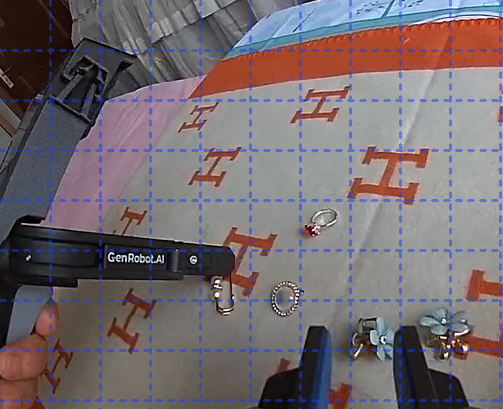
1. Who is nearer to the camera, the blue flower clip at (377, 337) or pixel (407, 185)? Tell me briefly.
The blue flower clip at (377, 337) is in front.
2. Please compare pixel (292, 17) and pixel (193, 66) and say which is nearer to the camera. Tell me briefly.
The closer one is pixel (292, 17).
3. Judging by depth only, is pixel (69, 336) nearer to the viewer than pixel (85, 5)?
yep
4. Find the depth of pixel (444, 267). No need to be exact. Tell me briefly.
Roughly 7 inches from the viewpoint.
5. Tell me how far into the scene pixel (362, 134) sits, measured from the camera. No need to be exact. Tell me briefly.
Looks like 11 inches.
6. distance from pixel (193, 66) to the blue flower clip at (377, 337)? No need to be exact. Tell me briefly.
That's roughly 66 inches.
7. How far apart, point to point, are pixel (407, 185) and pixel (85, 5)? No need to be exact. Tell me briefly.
Somewhere around 90 inches.
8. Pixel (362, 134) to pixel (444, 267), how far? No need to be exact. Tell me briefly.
approx 5 inches
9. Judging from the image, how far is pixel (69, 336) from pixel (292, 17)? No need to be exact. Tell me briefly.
I get 19 inches.
